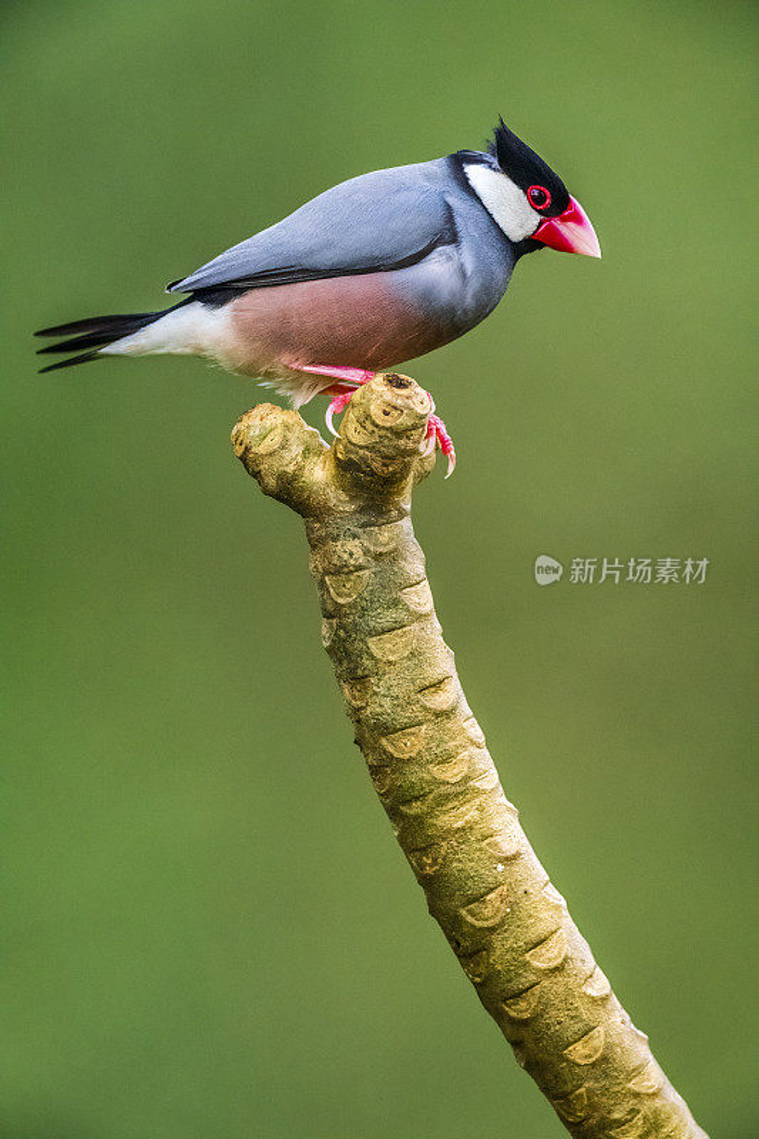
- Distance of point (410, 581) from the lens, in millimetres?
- 351 millimetres
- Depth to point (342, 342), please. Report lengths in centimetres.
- 37.2 centimetres
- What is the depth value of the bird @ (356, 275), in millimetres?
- 371 millimetres
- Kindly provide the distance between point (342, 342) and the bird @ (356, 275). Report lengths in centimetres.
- 1.6 centimetres
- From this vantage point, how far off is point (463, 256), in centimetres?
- 37.3 centimetres
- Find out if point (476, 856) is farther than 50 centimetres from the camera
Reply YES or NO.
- NO
